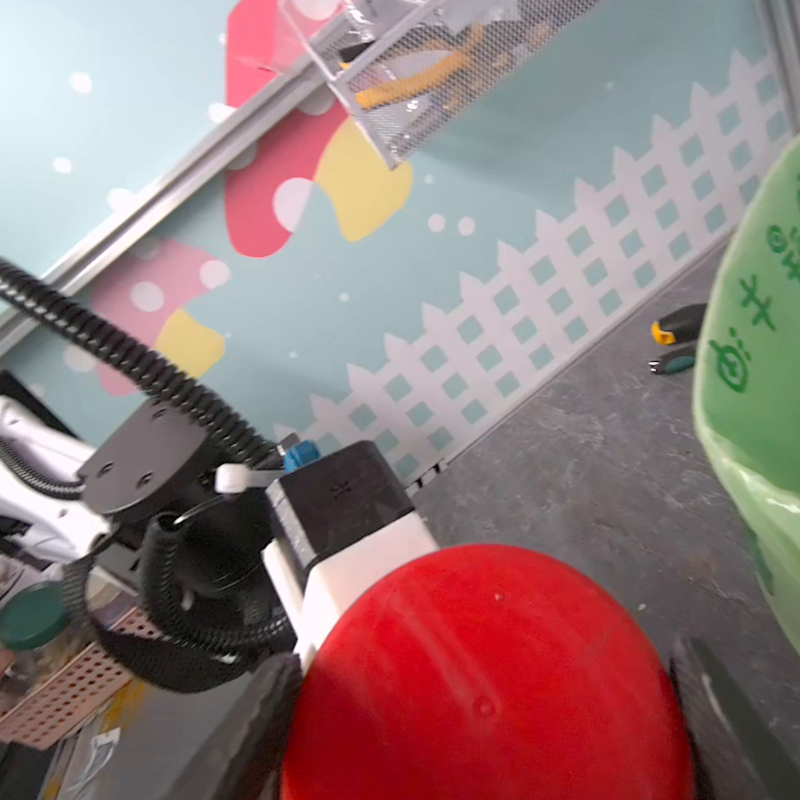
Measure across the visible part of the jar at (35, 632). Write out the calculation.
True size ~ 11.5 cm
Edge pixels: (19, 592), (53, 674)
Apparent size = sqrt((53 - 19)**2 + (674 - 592)**2) = 89 px
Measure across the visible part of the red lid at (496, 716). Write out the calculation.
True size ~ 6.0 cm
Edge pixels: (295, 716), (680, 716)
Apparent size = 680 - 295 = 385 px
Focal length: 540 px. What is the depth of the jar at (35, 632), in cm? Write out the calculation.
Distance = focal length * true size / apparent size = 540 * 11.5 / 89 = 69.8 cm
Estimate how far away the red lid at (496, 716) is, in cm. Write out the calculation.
Distance = focal length * true size / apparent size = 540 * 6.0 / 385 = 8.4 cm
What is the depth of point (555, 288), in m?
0.727
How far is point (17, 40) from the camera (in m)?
0.484
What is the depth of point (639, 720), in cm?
8.0
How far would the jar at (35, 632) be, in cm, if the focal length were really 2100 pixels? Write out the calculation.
Distance = focal length * true size / apparent size = 2100 * 11.5 / 89 = 271.3 cm
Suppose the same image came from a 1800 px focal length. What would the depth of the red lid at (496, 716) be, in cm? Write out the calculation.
Distance = focal length * true size / apparent size = 1800 * 6.0 / 385 = 28.1 cm
